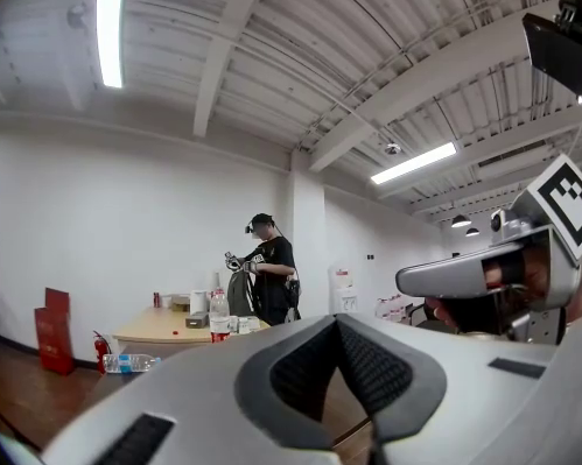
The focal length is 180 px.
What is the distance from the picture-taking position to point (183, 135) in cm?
170.9

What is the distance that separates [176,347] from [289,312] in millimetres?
884

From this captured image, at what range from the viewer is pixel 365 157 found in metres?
2.430

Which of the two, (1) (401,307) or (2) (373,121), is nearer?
(2) (373,121)

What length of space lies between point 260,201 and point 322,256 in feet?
3.477

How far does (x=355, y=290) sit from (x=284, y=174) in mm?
1889

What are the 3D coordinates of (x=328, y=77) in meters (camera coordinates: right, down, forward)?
(0.289, -1.462, 1.299)

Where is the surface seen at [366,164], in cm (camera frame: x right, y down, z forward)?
(123.9, -114.6, 263.6)

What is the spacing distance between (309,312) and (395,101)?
7.896ft

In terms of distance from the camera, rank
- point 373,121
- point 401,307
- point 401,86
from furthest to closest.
point 401,307 → point 373,121 → point 401,86

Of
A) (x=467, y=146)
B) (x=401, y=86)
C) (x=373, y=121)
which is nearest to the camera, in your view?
(x=401, y=86)

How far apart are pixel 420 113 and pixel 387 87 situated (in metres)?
0.628

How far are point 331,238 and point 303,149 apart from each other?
1383 millimetres

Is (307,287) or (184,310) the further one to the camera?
(307,287)

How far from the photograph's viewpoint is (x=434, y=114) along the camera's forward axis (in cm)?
139.7

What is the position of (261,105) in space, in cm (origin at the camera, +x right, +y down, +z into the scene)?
(-36.3, -137.1, 168.5)

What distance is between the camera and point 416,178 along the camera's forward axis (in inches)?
97.88

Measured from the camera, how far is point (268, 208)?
87.72 inches

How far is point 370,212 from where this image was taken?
3.169m

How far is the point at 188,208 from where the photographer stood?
1.754 meters

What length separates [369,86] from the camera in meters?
1.318

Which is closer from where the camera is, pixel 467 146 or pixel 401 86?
pixel 401 86

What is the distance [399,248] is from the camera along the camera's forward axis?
347.1 cm
